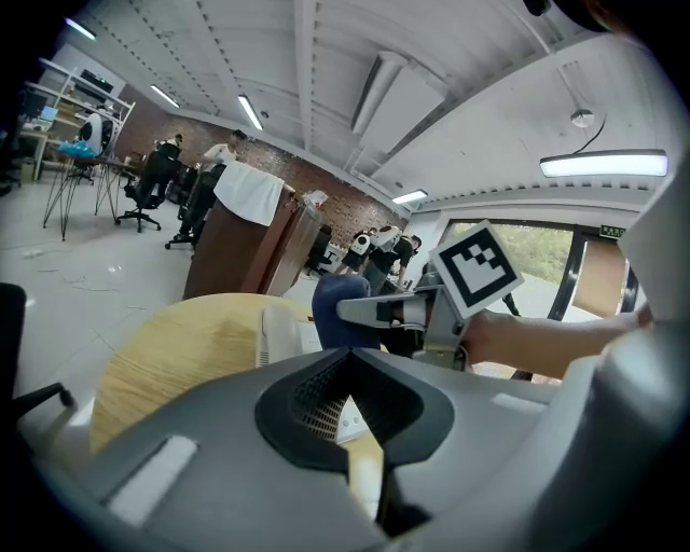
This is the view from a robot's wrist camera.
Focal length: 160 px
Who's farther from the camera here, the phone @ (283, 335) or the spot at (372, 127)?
the spot at (372, 127)
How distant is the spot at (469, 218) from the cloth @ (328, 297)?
3.82 meters
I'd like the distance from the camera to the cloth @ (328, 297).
0.20 meters
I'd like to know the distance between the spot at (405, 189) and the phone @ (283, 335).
4.32 meters
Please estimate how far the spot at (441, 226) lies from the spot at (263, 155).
4.78 meters
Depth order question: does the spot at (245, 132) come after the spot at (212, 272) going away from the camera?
yep
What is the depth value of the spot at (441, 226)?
3.39 meters
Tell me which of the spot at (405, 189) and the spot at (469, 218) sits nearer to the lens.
the spot at (469, 218)
